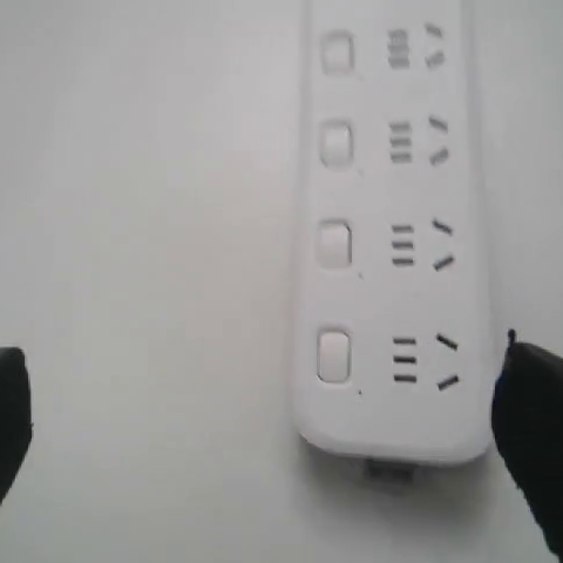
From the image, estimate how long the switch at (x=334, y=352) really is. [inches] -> Around 0.7 inches, longest side.
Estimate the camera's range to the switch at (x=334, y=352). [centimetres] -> That's 20.5 centimetres.
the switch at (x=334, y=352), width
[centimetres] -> Close to 1.1 centimetres.
